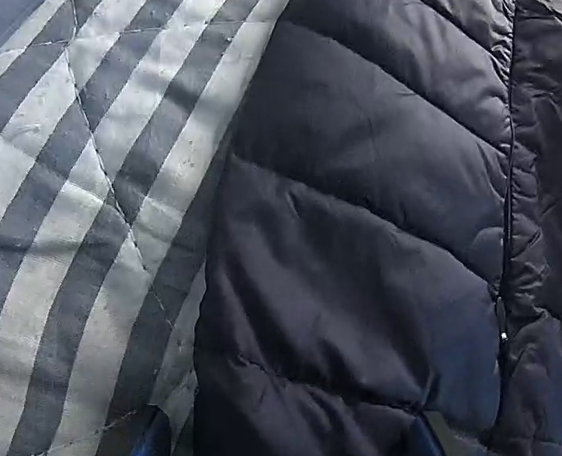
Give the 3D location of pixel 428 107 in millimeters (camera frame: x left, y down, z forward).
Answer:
(-52, -44, 162)

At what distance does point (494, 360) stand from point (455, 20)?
143mm

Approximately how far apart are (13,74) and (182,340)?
8.6 cm

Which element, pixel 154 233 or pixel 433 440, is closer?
pixel 433 440

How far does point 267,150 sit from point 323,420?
0.255 ft

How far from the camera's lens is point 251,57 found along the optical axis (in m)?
0.155

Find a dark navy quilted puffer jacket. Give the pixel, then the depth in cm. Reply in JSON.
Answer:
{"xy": [439, 195], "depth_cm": 15.1}

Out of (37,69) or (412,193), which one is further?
(412,193)

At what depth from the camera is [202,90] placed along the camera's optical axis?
0.142 m

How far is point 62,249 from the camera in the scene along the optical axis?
0.353 feet

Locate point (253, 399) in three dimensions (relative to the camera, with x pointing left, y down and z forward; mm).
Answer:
(7, 41, 111)

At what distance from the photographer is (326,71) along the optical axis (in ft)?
0.505

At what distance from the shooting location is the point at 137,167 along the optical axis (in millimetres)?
125

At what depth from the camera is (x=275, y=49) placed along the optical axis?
15.8 centimetres

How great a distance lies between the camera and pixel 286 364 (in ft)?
0.380

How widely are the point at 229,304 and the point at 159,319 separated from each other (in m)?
0.019

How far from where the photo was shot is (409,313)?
0.425 feet

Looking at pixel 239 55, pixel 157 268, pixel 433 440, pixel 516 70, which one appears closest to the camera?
pixel 433 440
